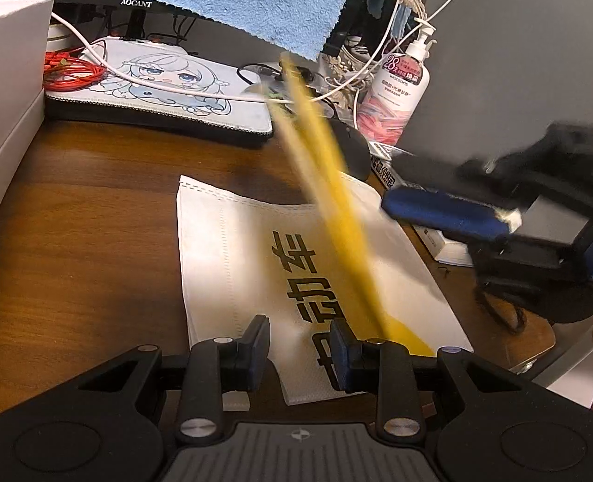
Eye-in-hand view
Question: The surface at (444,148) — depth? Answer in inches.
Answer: 18.0

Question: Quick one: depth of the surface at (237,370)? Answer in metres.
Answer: 0.094

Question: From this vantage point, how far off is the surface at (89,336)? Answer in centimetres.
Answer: 13.2

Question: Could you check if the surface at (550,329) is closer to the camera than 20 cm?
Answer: Nope.

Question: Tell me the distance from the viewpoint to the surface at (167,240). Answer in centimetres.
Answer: 19.5

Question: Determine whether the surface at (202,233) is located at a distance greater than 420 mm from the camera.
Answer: Nope.

